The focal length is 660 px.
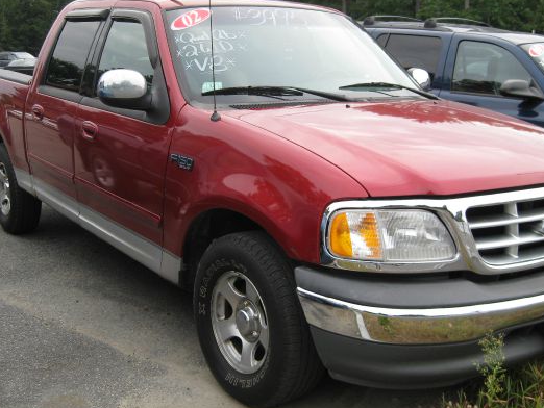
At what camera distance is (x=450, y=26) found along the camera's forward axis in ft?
23.8

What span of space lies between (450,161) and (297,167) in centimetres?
61

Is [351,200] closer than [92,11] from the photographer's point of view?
Yes

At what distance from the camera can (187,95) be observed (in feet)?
11.1

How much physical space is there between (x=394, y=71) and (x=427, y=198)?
1940 mm

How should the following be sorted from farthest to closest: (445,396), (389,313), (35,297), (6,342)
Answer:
(35,297) > (6,342) > (445,396) > (389,313)

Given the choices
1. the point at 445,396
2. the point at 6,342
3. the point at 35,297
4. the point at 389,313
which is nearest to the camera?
the point at 389,313

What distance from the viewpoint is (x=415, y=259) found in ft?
8.05

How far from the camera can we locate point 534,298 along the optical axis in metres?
2.55

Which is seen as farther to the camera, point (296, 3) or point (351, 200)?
point (296, 3)

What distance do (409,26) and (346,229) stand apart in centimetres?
546

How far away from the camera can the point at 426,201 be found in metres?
2.46

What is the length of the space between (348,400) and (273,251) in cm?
92

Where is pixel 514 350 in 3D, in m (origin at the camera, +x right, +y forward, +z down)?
(0.95, 2.60, 0.57)

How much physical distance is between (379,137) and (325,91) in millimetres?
878

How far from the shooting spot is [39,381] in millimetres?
3309

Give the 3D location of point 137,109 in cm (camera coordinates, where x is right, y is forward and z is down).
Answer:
(-72, 352, -50)

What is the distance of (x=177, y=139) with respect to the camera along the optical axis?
327 cm

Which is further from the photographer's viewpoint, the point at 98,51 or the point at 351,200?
the point at 98,51

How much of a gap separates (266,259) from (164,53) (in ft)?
4.77

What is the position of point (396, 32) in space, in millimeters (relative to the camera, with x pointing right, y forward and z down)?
(1380, 7312, -1900)

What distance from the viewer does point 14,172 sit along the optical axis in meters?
5.39

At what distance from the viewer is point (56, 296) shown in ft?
14.6
